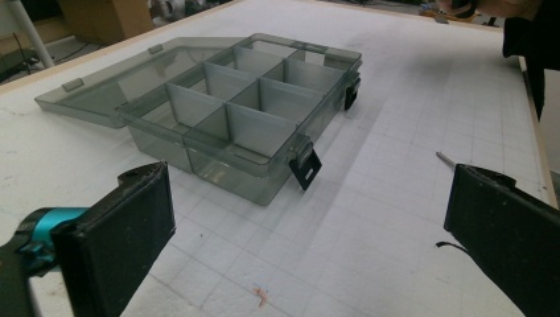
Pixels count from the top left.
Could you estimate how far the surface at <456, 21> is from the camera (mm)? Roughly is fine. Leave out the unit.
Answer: 548
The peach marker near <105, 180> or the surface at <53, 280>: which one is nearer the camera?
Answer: no peach marker in this image
